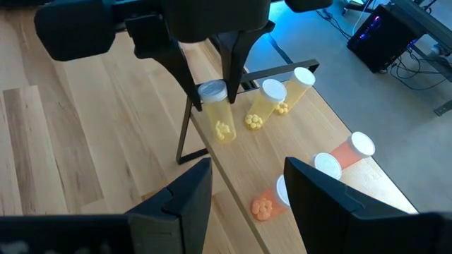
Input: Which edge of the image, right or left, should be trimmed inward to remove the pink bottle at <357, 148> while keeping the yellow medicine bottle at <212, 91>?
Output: right
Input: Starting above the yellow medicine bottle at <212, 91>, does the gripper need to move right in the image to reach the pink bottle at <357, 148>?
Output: yes
